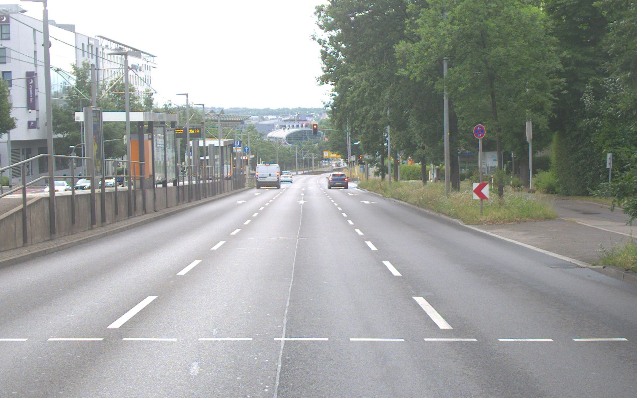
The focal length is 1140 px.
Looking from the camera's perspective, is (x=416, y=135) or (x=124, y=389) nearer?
(x=124, y=389)

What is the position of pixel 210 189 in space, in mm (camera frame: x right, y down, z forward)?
(-5447, -285, 58388)

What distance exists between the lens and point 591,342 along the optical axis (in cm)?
1064

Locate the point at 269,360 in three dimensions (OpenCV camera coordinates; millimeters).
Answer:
(-393, 1382, 9556)

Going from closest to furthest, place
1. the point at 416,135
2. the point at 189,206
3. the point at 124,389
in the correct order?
the point at 124,389 → the point at 189,206 → the point at 416,135

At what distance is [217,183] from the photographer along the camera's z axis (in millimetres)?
64048

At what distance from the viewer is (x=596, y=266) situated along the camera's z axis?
1893 cm

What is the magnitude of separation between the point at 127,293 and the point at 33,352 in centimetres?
481

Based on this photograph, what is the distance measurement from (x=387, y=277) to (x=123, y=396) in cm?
953

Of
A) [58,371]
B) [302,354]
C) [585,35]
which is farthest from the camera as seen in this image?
[585,35]

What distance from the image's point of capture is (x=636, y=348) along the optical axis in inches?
405

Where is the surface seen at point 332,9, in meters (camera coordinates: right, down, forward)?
(0.65, -7.59, 46.77)

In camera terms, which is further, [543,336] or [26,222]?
[26,222]

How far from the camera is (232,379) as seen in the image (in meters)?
8.62

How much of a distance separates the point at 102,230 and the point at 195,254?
23.1 feet

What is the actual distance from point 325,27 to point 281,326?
37.0m

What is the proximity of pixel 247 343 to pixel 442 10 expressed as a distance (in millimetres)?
28418

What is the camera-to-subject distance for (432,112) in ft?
154

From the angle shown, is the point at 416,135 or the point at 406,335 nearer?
the point at 406,335

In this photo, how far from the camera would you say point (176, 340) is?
1071cm

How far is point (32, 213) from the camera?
73.2 feet

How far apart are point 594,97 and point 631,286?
32.4 m

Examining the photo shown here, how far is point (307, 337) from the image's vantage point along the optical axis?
1089 centimetres
